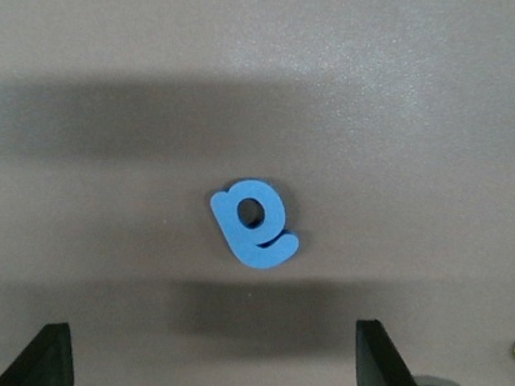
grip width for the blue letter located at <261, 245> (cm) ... 2.3
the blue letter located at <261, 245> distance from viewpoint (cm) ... 17.6
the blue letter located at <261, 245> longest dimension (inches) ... 1.3
